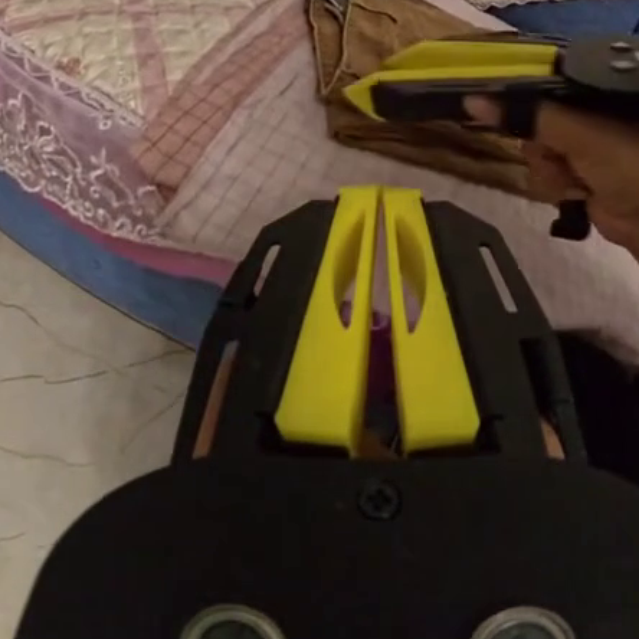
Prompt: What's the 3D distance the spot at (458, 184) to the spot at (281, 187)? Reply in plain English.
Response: I get 9.6 inches.

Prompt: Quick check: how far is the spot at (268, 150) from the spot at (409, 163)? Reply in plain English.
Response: Best guess: 7.5 inches.

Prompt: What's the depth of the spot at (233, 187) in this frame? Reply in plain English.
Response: Depth: 17.3 inches.

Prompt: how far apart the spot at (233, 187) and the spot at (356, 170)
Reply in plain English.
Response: The distance is about 6.1 inches.

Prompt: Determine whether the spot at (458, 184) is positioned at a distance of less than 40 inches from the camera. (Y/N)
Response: Y.

